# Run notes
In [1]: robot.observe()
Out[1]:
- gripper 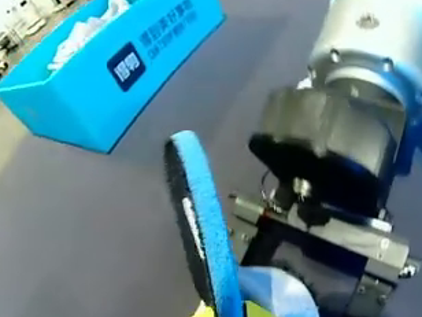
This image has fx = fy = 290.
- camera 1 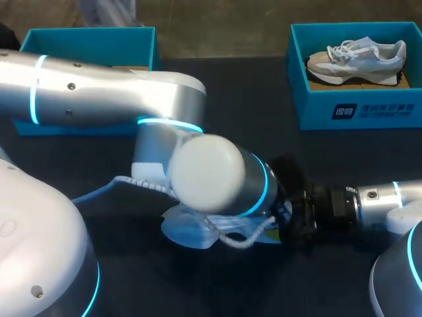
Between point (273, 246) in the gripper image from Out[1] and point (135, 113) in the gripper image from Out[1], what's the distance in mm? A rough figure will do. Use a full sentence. A straight line from point (273, 246) in the gripper image from Out[1] to point (135, 113) in the gripper image from Out[1] would be 288 mm long.
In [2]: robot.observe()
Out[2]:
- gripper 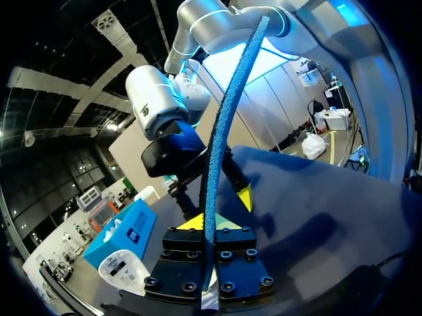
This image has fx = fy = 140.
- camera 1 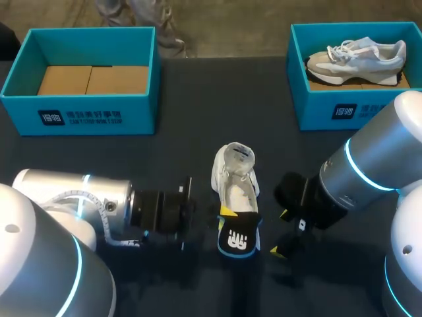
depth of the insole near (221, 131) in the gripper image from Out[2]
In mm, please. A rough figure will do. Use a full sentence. The range from the camera to the insole near (221, 131) in the gripper image from Out[2] is 71 mm.
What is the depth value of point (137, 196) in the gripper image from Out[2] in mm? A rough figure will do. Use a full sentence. The estimated depth of point (137, 196) in the gripper image from Out[2] from the camera is 1952 mm.
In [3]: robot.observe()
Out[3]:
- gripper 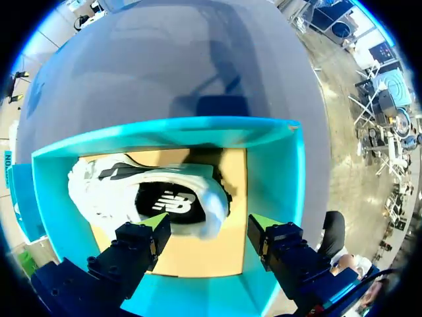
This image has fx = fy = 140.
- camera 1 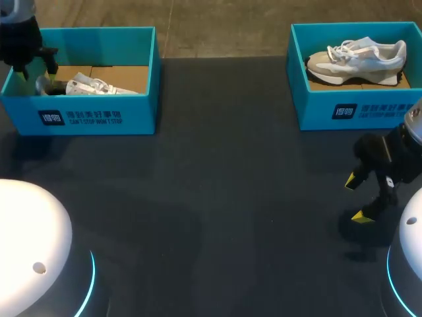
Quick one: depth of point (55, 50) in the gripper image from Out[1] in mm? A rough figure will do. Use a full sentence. The depth of point (55, 50) in the gripper image from Out[1] is 534 mm.
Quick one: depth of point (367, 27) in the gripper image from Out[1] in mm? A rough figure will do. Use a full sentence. Measured from the camera, point (367, 27) in the gripper image from Out[1] is 149 mm away.
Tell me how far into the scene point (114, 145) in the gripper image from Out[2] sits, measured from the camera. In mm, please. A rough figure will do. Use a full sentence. Relative to the camera, point (114, 145) in the gripper image from Out[2] sits at a depth of 2269 mm.
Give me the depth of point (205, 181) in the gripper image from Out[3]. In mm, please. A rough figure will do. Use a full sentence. Looking through the camera, point (205, 181) in the gripper image from Out[3] is about 147 mm away.
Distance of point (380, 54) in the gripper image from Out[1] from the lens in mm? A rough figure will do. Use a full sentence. The camera is separated from point (380, 54) in the gripper image from Out[1] by 142 mm.
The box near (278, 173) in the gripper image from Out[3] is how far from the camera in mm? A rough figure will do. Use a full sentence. The depth at the box near (278, 173) in the gripper image from Out[3] is 128 mm.
